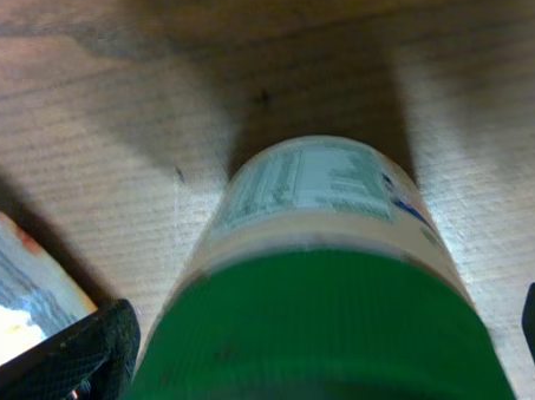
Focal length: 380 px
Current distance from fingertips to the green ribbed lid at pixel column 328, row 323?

47 millimetres

